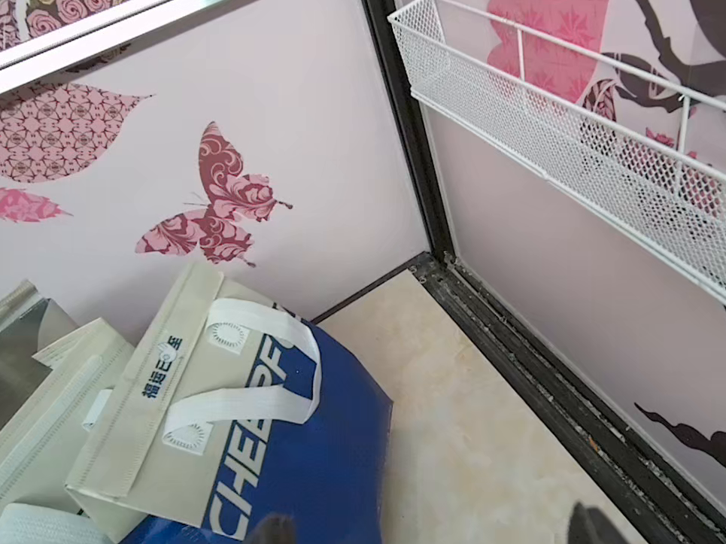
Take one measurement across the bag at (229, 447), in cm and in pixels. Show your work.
True span ≈ 24.3 cm
Edge pixels: (121, 384), (380, 535)
Span in pixels = √((380 - 121)² + (535 - 384)²) = 300 px
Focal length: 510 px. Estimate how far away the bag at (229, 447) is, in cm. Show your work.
Distance = focal length × true span / span in pixels = 510 × 24.3 / 300 = 41.3 cm
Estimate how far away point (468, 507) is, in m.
0.503
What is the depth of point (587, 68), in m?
0.360
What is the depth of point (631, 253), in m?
0.430
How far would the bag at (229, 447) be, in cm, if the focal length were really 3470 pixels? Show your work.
Distance = focal length × true span / span in pixels = 3470 × 24.3 / 300 = 281.1 cm
